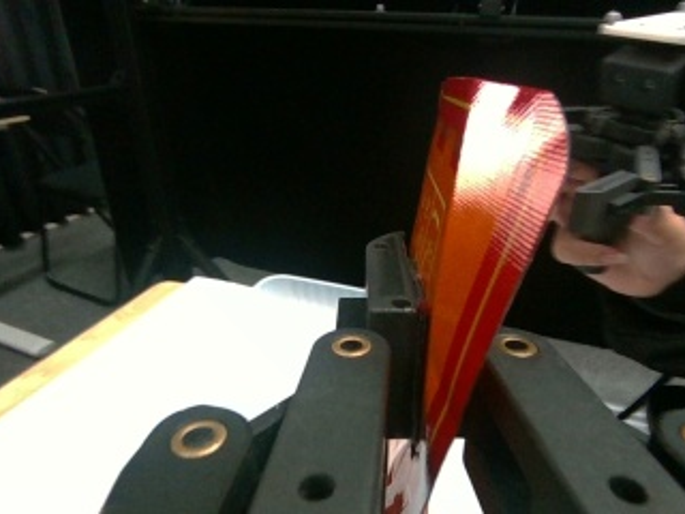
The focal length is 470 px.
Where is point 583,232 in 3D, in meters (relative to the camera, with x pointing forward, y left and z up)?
(0.226, -0.121, 0.012)

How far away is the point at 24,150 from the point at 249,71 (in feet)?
4.867

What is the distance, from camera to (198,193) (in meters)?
1.592

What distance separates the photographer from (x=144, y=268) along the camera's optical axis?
1.621 m

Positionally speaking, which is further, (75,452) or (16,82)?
(16,82)

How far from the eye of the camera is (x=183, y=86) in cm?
144.2

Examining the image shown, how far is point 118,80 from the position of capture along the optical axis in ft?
4.452

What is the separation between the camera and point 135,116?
4.583 feet

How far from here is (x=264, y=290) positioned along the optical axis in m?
0.529

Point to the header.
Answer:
(467, 247)

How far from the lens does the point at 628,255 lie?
326 millimetres

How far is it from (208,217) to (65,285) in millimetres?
756

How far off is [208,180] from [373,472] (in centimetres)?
159.2

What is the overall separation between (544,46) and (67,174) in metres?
1.715

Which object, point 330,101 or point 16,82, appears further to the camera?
point 16,82

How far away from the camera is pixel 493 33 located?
99.9 centimetres

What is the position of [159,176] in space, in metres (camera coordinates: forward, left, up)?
(1.474, 0.569, 0.250)

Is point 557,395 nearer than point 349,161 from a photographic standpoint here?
Yes
